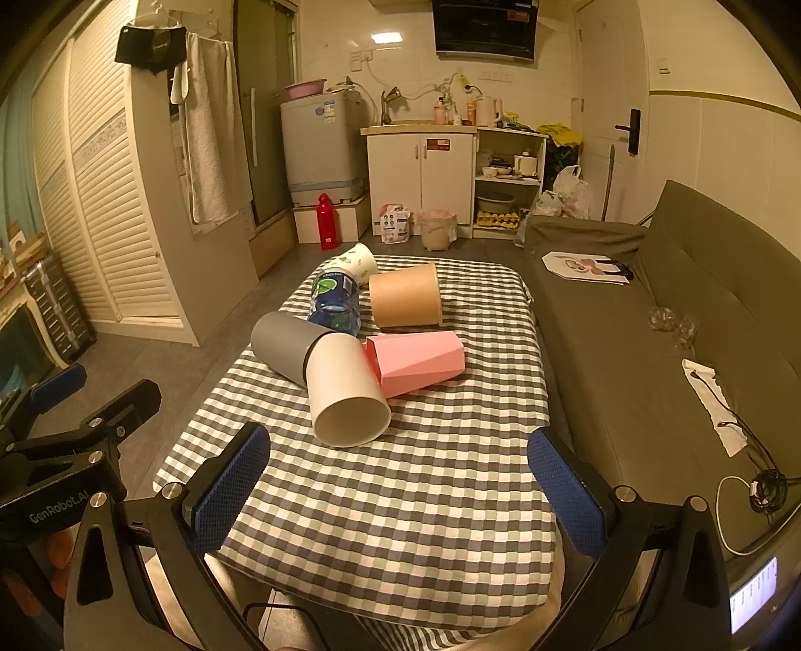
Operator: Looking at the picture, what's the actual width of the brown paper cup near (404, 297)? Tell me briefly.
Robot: Roughly 8.7 cm.
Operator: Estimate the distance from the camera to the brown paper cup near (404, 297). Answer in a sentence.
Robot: Its depth is about 38.4 cm.
